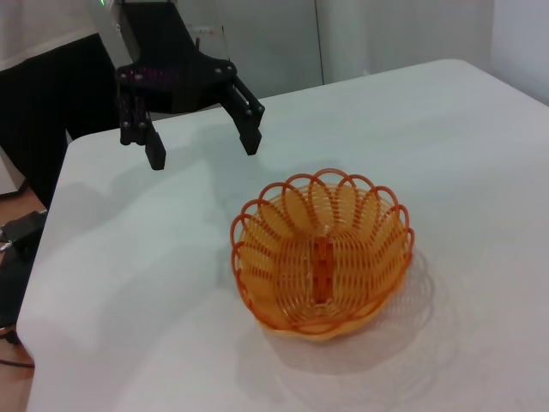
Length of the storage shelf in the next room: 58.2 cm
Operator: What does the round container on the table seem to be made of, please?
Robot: Woven wicker or wicker-like plastic
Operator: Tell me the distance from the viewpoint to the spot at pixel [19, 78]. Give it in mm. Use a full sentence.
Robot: The z-distance from the camera to the spot at pixel [19, 78] is 1244 mm.
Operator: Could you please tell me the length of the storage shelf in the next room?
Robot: 58.2 cm
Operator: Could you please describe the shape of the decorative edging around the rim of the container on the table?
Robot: A row of looped scallops
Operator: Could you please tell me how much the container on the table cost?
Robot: I'm sorry, but the photo doesn't show what it cost, so I can't tell.
